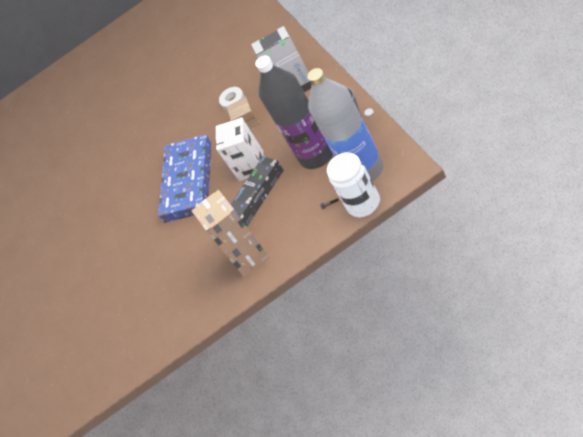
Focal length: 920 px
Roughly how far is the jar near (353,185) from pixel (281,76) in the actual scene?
Approximately 0.27 m.
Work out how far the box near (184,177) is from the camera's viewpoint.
About 2.18 m from the camera.
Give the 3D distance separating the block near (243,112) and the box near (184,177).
It comes to 0.21 m.
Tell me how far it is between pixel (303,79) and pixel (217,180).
~0.32 m
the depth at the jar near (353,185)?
Around 1.86 m.
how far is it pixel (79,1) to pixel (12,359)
1.07 m or so.
